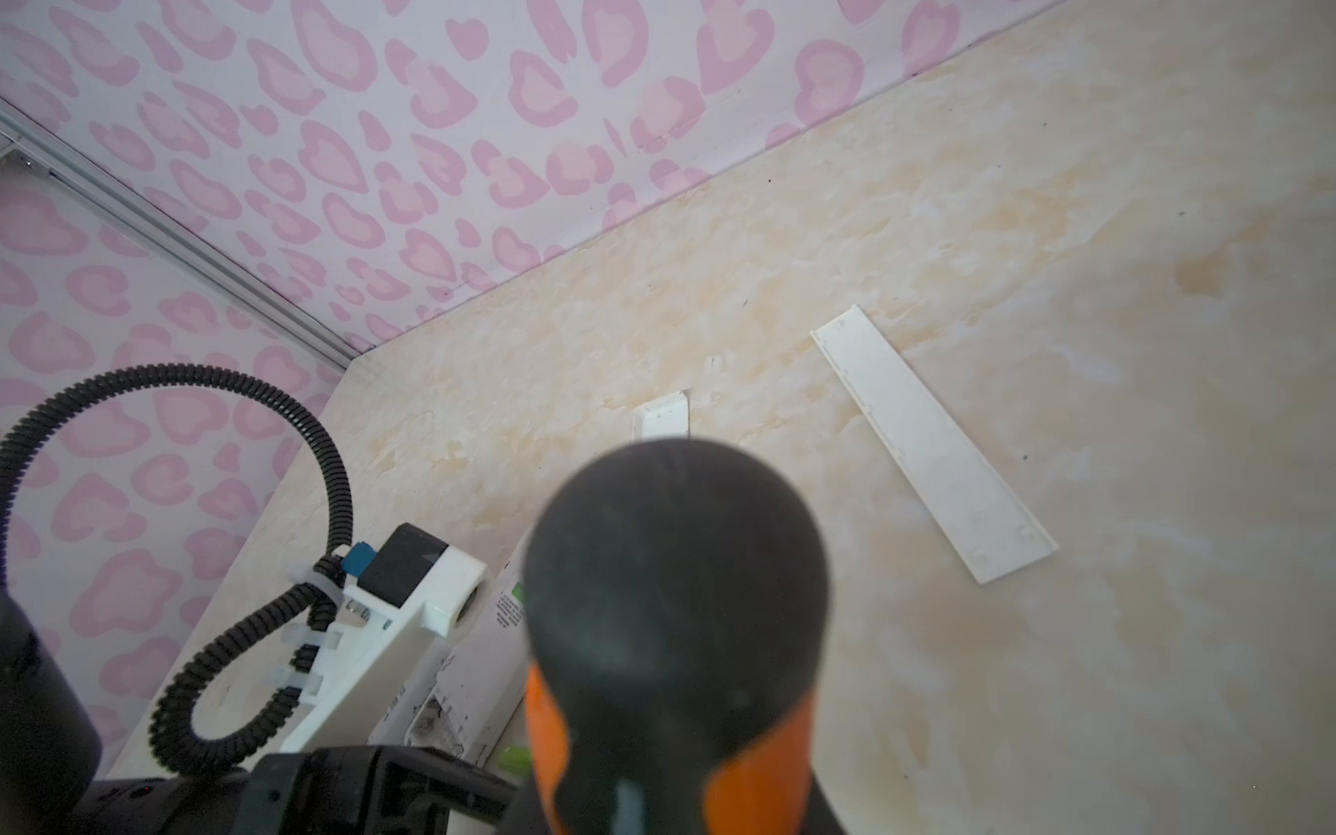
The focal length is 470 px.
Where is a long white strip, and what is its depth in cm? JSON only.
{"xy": [995, 531], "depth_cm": 18.1}
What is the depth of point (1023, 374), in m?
0.206
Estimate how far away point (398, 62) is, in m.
0.435
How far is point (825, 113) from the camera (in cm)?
41.7
